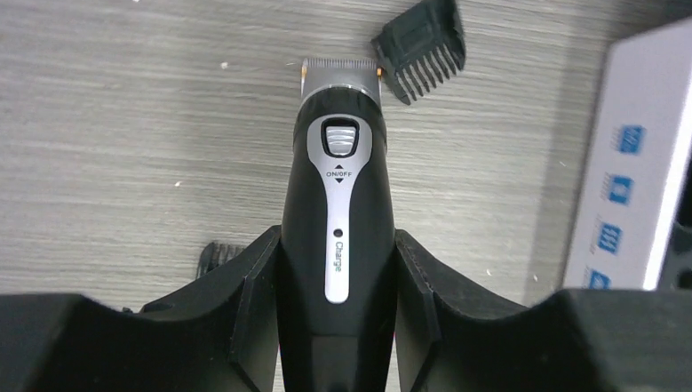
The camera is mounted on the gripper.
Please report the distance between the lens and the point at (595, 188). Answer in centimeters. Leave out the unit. 24.1
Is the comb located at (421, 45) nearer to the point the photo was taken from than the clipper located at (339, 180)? no
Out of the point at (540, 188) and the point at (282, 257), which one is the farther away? point at (540, 188)
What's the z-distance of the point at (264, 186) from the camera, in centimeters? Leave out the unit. 22.9
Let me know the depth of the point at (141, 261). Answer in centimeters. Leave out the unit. 22.7
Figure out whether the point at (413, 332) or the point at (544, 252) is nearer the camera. point at (413, 332)
